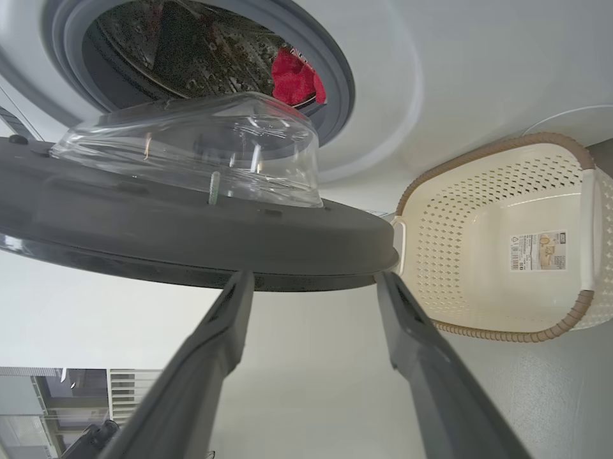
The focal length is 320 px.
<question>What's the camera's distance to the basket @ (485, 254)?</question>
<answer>about 55.5 centimeters</answer>
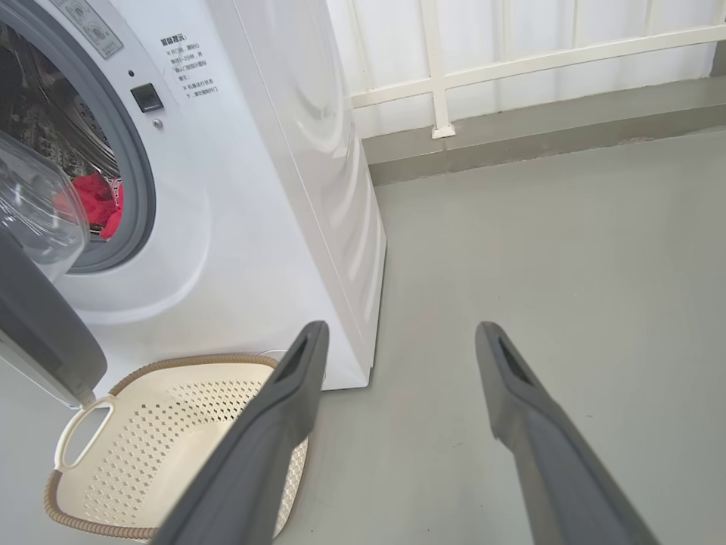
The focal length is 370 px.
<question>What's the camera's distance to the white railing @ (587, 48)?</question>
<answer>about 95.4 centimeters</answer>
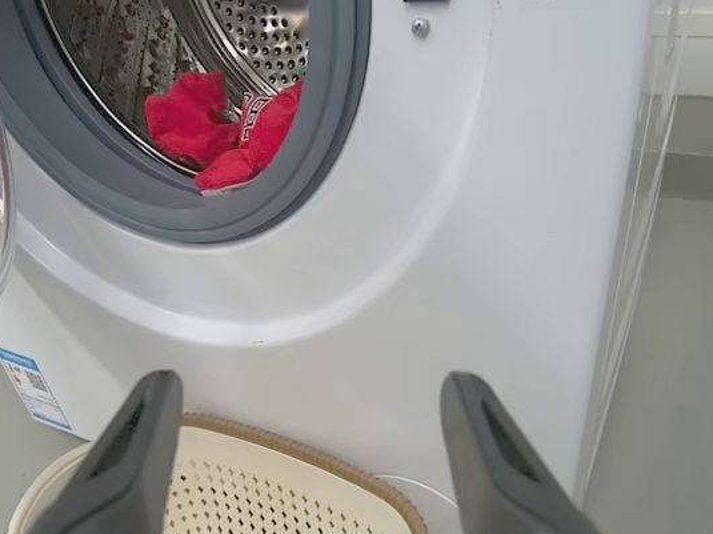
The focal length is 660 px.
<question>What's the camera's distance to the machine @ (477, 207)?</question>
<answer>about 33.9 centimeters</answer>
